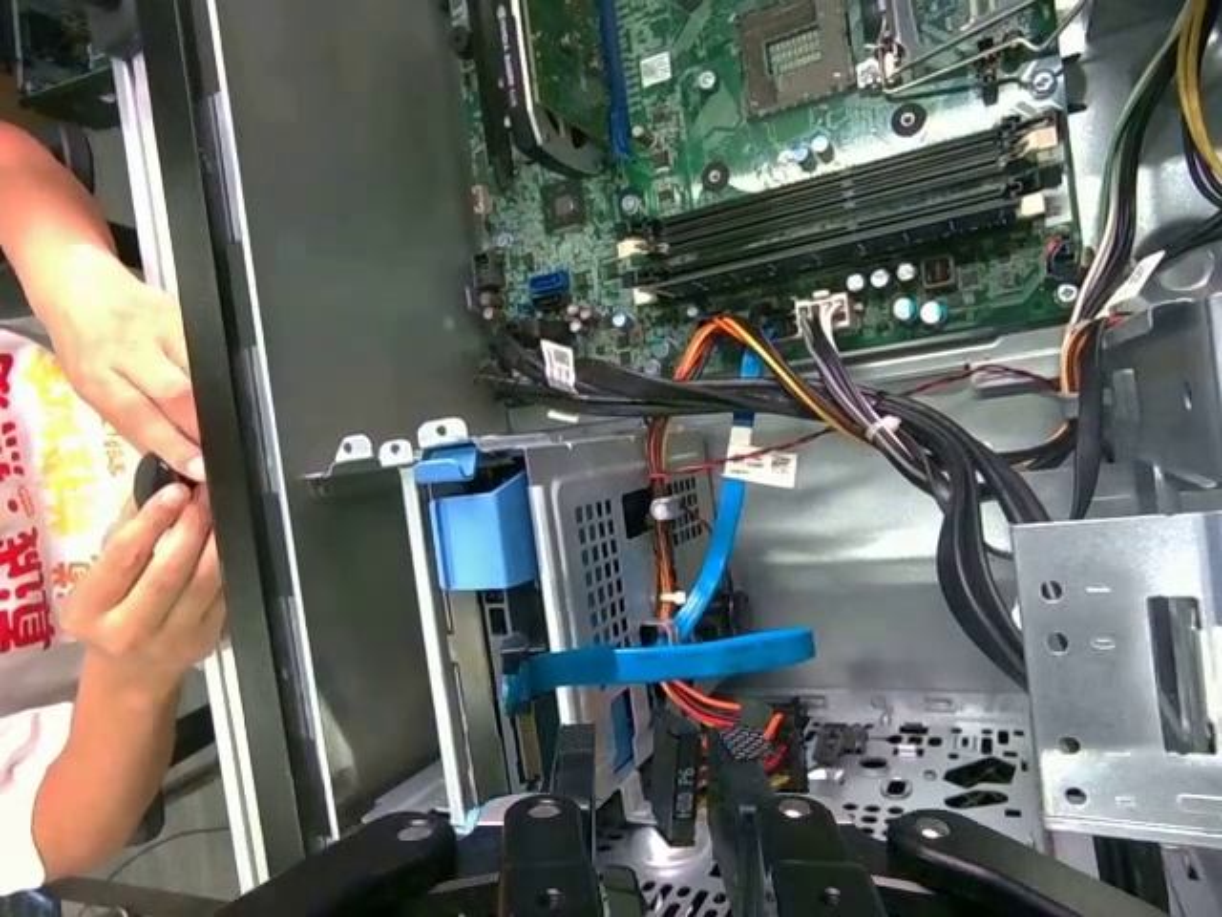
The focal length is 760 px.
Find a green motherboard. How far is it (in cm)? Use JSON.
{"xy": [745, 119], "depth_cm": 30.3}
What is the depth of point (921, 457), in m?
0.230
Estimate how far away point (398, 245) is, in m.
0.309
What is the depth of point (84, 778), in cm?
54.5
